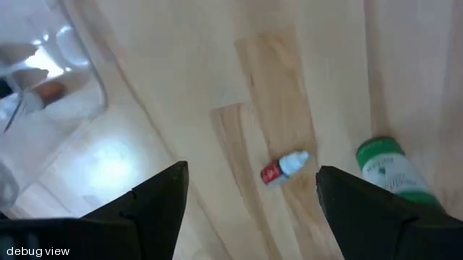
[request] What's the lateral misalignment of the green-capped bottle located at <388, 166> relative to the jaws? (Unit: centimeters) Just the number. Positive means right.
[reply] +9.8
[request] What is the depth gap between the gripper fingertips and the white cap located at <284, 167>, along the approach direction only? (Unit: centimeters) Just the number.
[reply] 8.6
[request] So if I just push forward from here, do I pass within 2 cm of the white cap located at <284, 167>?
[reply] nope
